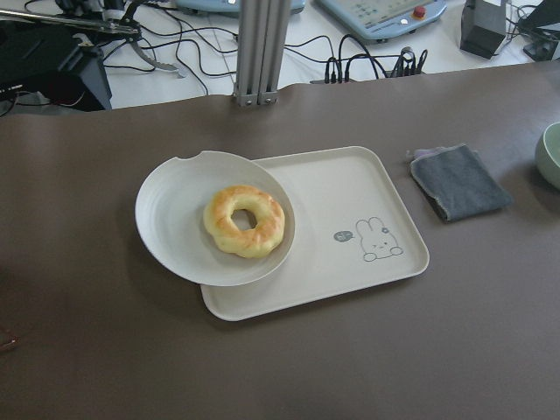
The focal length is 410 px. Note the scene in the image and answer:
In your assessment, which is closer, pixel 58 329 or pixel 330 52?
pixel 58 329

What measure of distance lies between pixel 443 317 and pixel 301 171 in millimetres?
275

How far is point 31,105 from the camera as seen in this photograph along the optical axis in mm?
698

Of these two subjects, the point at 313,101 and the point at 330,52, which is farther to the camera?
the point at 330,52

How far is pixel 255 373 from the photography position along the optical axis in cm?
45.1

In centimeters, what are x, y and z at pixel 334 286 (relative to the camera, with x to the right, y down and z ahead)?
(6.9, 9.4, 51.7)

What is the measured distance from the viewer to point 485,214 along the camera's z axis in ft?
2.026

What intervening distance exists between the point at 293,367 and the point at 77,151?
1.333ft

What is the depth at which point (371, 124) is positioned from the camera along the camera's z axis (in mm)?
679

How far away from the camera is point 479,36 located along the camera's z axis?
3.211 feet

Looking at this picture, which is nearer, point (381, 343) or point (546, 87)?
point (381, 343)

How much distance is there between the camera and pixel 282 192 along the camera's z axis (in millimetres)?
553

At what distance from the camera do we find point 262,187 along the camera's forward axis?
56.2cm

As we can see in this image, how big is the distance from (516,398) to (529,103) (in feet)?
1.817

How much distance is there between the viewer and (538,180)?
67.1 centimetres

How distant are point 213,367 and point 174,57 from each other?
0.649 metres

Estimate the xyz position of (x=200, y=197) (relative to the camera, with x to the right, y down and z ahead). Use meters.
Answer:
(-0.106, -0.020, 0.540)

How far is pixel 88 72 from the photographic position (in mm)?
633

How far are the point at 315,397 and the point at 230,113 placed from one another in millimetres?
426

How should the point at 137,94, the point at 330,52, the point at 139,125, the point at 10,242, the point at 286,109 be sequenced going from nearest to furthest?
the point at 10,242
the point at 139,125
the point at 286,109
the point at 137,94
the point at 330,52

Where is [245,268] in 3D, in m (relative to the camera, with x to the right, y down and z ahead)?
(-0.043, 0.068, 0.499)

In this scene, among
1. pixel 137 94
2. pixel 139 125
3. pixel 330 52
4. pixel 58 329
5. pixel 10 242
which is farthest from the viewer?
pixel 330 52

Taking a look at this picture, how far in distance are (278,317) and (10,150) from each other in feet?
1.383
